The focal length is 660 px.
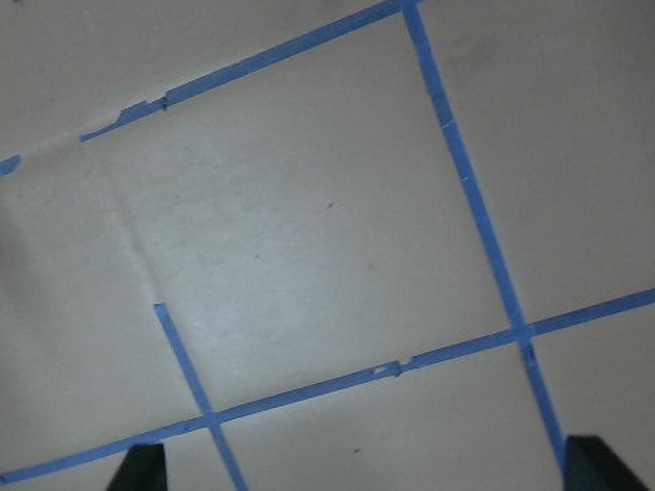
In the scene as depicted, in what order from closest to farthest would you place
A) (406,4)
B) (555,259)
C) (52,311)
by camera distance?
(406,4) < (555,259) < (52,311)

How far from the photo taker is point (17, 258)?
50.7 cm

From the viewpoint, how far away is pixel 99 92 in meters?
0.461

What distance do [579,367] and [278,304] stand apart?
0.218 metres

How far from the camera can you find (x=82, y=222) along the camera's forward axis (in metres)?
0.491

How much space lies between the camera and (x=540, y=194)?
43.8 centimetres

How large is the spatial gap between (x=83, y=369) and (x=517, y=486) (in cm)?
34.7

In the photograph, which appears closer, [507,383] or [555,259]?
[555,259]

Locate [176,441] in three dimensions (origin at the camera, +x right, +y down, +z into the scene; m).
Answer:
(-0.121, 0.157, 0.531)

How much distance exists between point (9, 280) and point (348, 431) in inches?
11.44

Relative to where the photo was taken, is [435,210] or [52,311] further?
[52,311]

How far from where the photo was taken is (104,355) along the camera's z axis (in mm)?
519

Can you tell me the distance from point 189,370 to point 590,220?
0.313 metres

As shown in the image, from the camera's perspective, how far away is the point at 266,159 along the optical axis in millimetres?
458

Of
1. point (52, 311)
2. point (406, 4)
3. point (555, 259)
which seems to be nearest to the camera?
point (406, 4)

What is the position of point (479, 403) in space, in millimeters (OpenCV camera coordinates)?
(111, 115, 485)

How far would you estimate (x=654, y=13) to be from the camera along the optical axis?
399 mm

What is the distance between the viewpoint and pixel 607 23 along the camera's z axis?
404 millimetres

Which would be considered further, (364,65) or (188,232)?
(188,232)

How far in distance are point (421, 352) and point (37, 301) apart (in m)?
0.301

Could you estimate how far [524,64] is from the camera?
1.368 ft

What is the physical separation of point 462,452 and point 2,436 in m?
0.381

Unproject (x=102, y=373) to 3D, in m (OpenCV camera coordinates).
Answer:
(-0.180, 0.102, 0.524)
